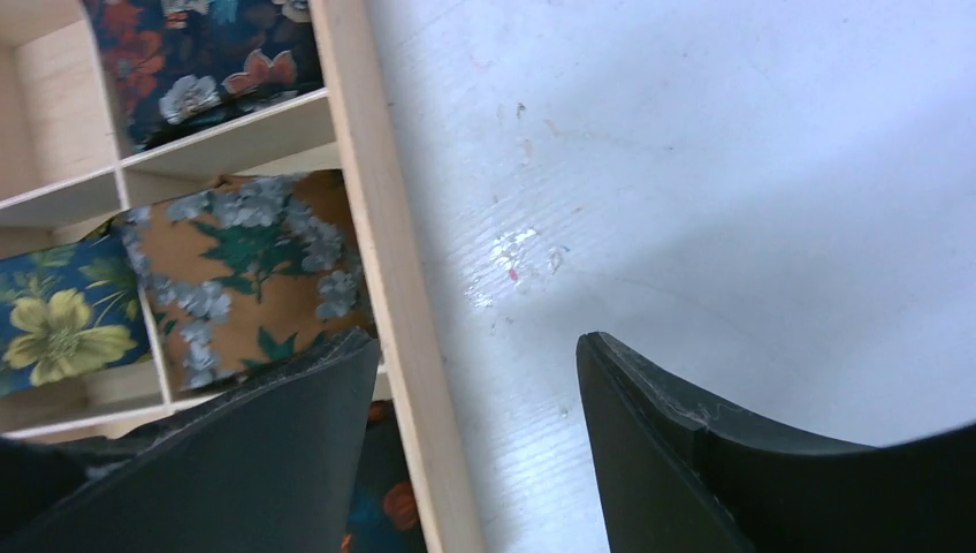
Question: What is the lateral distance, with direction, from the gripper tips to the orange flower near (266, 72)?
[1] 8.1 cm left
[2] 8.1 cm right
Answer: 1

Question: At what distance from the camera does the fabric near (208, 60) appear?
[1] 66.0 cm
[2] 19.3 cm
[3] 35.7 cm
Answer: 2

Question: Forward gap along the tool axis between gripper tips and the orange flower near (266, 72)?
[1] 10.1 cm
[2] 14.6 cm
Answer: 1

Question: what's the side-to-side gap from the fingers to the fabric near (208, 60)
[1] 10.4 cm right
[2] 10.4 cm left
Answer: 2

